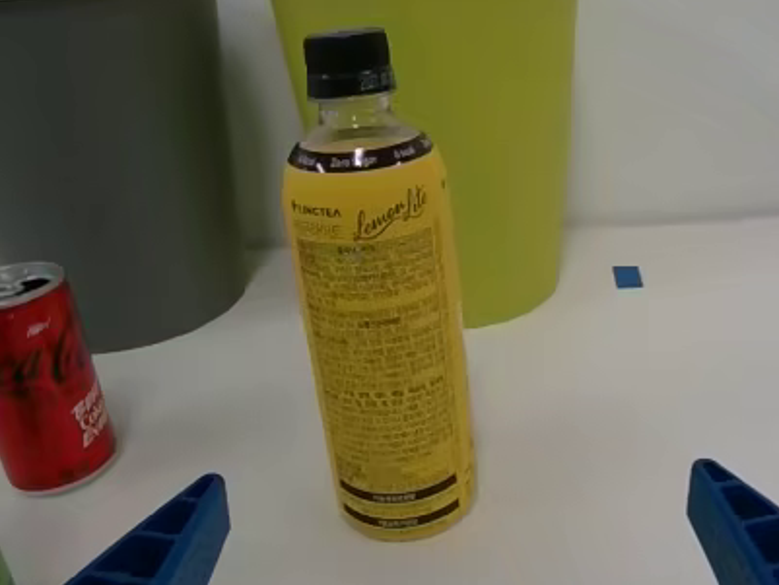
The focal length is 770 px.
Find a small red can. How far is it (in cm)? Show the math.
Position in the image: (43, 403)
Edges: (55, 265), (55, 490)
Span in the image = 490 - 265 = 225 px
Real span ≈ 11.1 cm
Distance = focal length · real span / span in the image = 770 · 11.1 / 225 = 38.0 cm
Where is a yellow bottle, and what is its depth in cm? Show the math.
Position in the image: (381, 315)
Edges: (299, 296), (457, 274)
Span in the image = √((457 - 299)² + (296 - 274)²) = 160 px
Real span ≈ 6.2 cm
Distance = focal length · real span / span in the image = 770 · 6.2 / 160 = 29.8 cm
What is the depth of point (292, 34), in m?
0.44
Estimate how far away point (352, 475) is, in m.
0.32
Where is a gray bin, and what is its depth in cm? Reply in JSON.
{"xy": [117, 154], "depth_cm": 45.9}
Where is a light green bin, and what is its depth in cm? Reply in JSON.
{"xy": [473, 113], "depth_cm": 43.9}
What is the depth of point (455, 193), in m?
0.46
